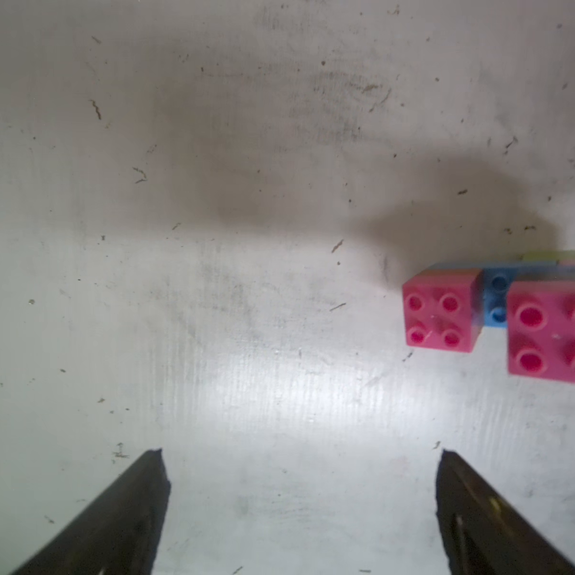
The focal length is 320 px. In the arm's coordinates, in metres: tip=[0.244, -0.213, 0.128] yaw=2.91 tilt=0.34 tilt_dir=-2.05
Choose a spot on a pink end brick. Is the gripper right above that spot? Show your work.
Pink end brick: at (444, 308)
Going straight down, the gripper lands at: (285, 342)
Error right in the image ≈ 0.073 m
Error up in the image ≈ 0.034 m
Image right, in the arm's axes = (cos(yaw), sin(yaw)) = (cos(2.91), sin(2.91)) = (-0.973, 0.230)
Image up, in the arm's axes = (-sin(yaw), cos(yaw)) = (-0.230, -0.973)
Move = error right · image right + error up · image up = 0.073 · (-0.973, 0.230) + 0.034 · (-0.230, -0.973) = (-0.079, -0.016) m
New position = tip + move = (0.244, -0.213) + (-0.079, -0.016) = (0.165, -0.229) m
Length of the move = √((-0.079)² + (-0.016)²) = 0.081 m
Lined up (within 0.02 m)? 0.081 ≥ 0.02, so no
